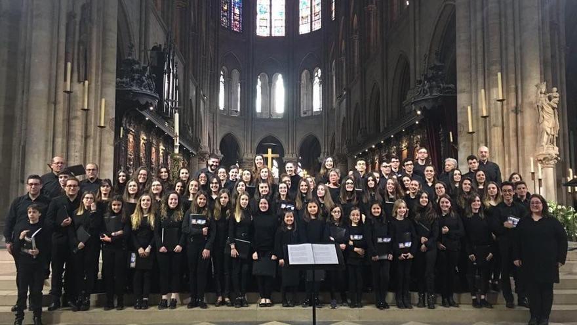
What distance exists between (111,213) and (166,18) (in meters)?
18.0

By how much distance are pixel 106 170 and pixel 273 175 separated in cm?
517

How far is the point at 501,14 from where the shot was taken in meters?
12.1

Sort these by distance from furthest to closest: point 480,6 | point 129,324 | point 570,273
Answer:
point 480,6
point 570,273
point 129,324

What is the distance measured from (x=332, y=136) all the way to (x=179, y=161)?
21821 millimetres

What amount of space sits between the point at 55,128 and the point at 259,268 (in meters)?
6.05

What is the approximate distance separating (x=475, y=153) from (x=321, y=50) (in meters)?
33.3

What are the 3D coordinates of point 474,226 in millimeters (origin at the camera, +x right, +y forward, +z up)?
(2668, 7387, -913)

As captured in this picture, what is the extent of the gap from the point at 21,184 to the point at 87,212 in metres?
4.38

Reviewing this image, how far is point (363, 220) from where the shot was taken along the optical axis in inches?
307

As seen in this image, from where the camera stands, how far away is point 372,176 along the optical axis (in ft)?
28.6

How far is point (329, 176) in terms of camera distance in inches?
334

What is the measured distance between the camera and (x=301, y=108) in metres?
45.9

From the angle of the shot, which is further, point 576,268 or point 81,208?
point 576,268

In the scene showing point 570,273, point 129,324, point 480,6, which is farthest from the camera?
point 480,6

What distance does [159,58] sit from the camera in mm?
18266

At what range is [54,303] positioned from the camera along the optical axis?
6934 millimetres

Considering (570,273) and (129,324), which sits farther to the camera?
(570,273)

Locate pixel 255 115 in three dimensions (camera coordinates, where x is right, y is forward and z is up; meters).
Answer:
(-2.90, 45.12, 4.08)

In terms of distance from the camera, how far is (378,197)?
779 centimetres

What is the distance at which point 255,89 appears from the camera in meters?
45.3

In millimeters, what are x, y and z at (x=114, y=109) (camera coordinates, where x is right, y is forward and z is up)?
(-4173, 12336, 1257)

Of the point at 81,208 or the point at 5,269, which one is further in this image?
the point at 5,269
